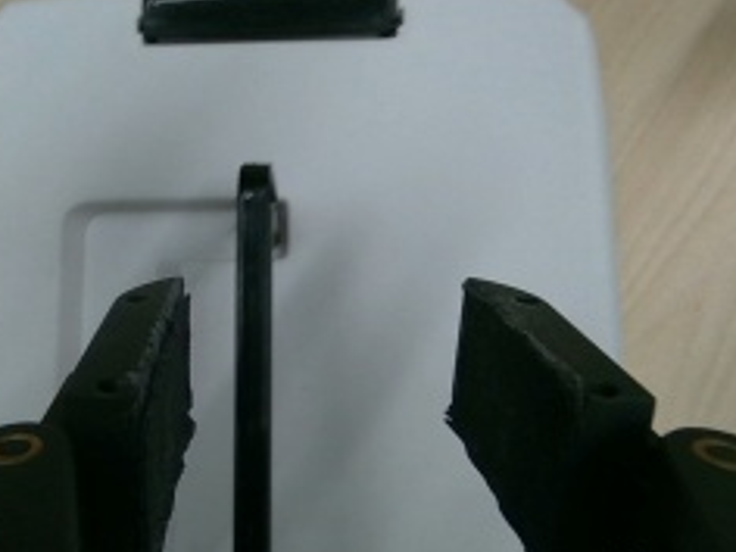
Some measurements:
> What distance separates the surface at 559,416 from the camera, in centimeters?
~8 cm
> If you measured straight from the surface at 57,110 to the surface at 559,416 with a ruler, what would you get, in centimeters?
~15 cm
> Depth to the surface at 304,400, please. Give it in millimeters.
~167 mm
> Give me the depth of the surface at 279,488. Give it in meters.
~0.16 m
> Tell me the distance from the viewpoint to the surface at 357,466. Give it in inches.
~7 in
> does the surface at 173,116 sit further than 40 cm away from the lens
no
